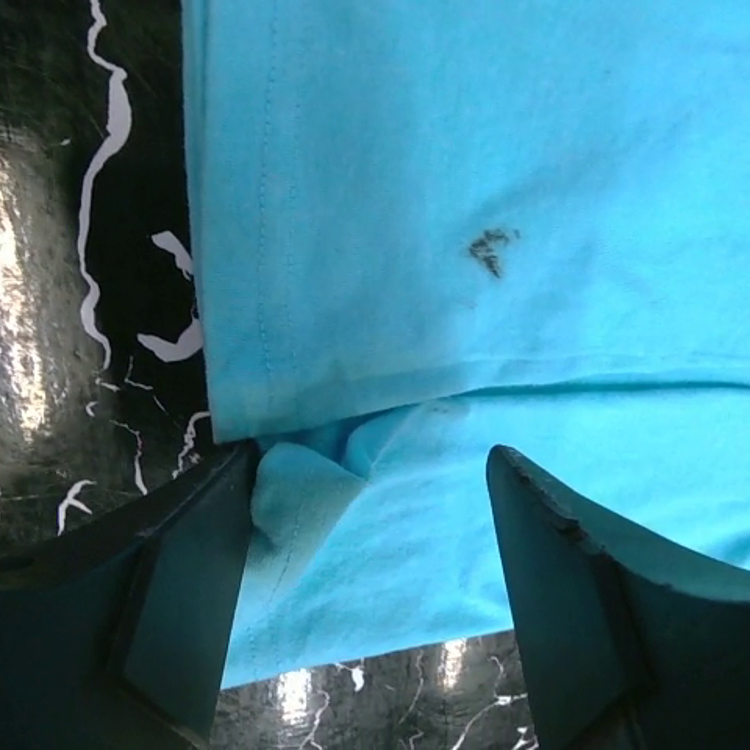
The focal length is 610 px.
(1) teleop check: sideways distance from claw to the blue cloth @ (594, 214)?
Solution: Estimate: 5.6 cm to the right.
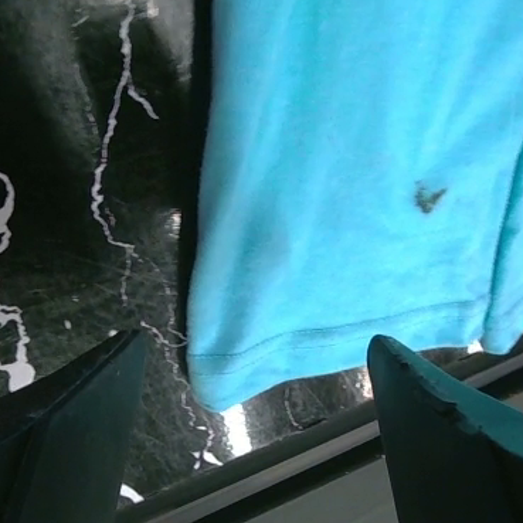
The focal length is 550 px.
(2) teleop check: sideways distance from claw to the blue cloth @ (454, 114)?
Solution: Estimate: 6.3 cm to the right.
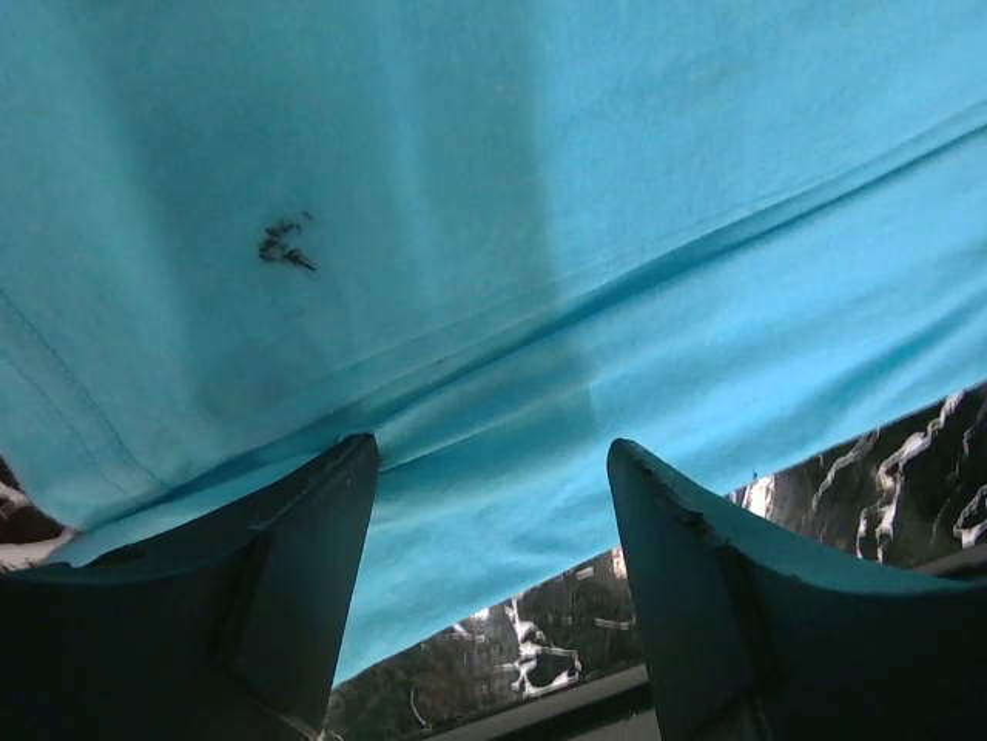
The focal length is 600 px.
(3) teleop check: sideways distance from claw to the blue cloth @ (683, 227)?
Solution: Estimate: 4.8 cm to the right.
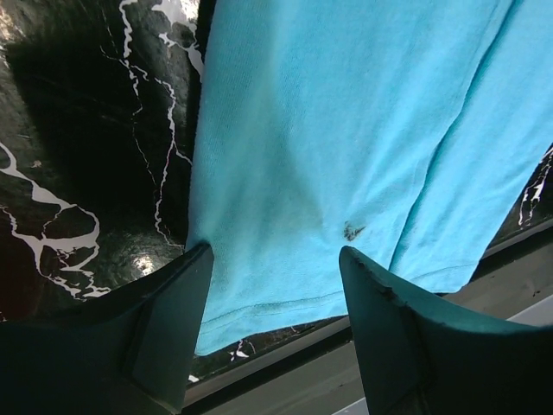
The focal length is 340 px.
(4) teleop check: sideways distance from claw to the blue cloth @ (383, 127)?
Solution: Estimate: 4.7 cm to the right.
